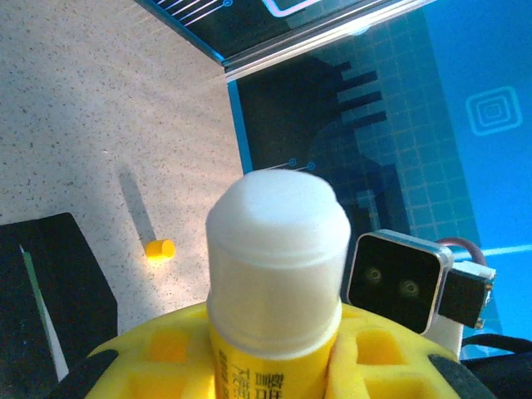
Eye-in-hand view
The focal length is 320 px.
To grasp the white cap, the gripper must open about 2 cm.
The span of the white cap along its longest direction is 3 cm.
